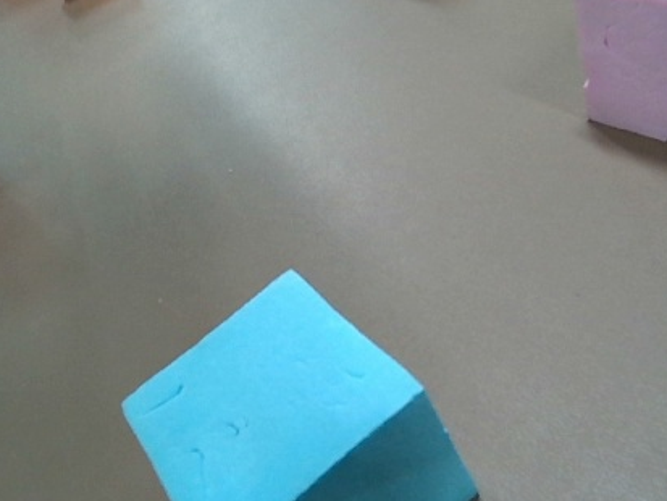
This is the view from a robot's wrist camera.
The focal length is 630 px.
If I drew a straight line from the spot at pixel 228,277 to the spot at pixel 567,463, how long would it be?
A) 168 millimeters
B) 345 millimeters
A
Depth ordering question: the spot at pixel 490,44 in front of the spot at pixel 567,463 relative to the camera?
A) No
B) Yes
A
The spot at pixel 578,474 — depth?
A) 166 millimeters
B) 237 millimeters
A
What's the z-distance of the spot at pixel 228,277 from the camera?
A) 283 millimeters
B) 544 millimeters
C) 77 millimeters
D) 148 millimeters
A
Give the depth of the spot at pixel 582,180 relative to the camera.
A) 243 millimeters
B) 376 millimeters
A
From the camera, how far is the spot at pixel 307,191?
A) 213 millimeters
B) 305 millimeters
C) 149 millimeters
D) 104 millimeters
B
What's the z-distance of the spot at pixel 121,301 from the camera?
A) 300 millimeters
B) 3121 millimeters
C) 1430 millimeters
D) 655 millimeters
A
